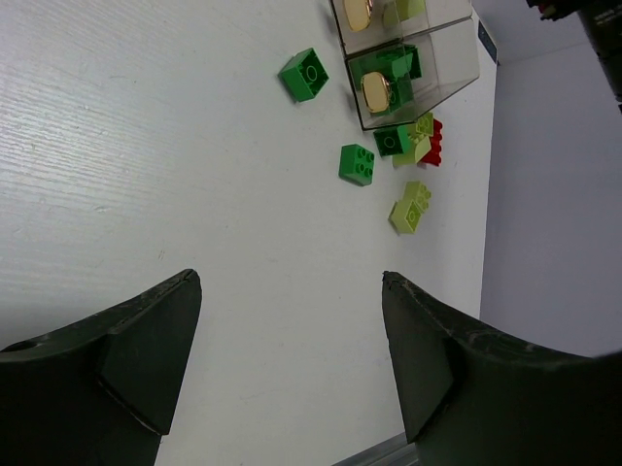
In the real scene, pixel (255, 442) and the table at (147, 146) are separated by 257 millimeters, point to point.
The camera depth at the table at (147, 146) is 253 millimeters.
Of pixel (139, 329) and pixel (255, 442), the lower depth value goes to pixel (139, 329).
